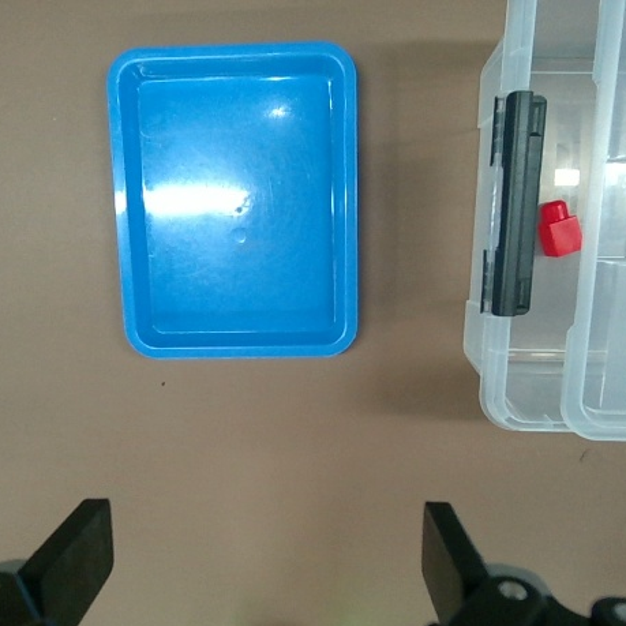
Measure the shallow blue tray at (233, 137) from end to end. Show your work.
True size ≈ 33.0 cm
Endpoints: (231, 46), (237, 356)
Apparent size = √((237 − 231)² + (356 − 46)²) = 310 px
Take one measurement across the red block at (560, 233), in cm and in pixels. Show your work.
True size ≈ 5.9 cm
Endpoints: (551, 201), (566, 254)
Apparent size = √((566 − 551)² + (254 − 201)²) = 55 px
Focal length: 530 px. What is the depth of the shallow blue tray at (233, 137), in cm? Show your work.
Distance = focal length × true size / apparent size = 530 × 33.0 / 310 = 56.4 cm
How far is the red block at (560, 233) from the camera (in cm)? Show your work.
Distance = focal length × true size / apparent size = 530 × 5.9 / 55 = 56.9 cm
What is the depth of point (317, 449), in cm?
65.1
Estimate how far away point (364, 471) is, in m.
0.655
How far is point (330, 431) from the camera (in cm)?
64.7
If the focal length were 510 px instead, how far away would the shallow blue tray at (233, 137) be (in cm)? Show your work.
Distance = focal length × true size / apparent size = 510 × 33.0 / 310 = 54.3 cm
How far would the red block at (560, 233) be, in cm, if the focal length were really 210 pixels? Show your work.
Distance = focal length × true size / apparent size = 210 × 5.9 / 55 = 22.5 cm
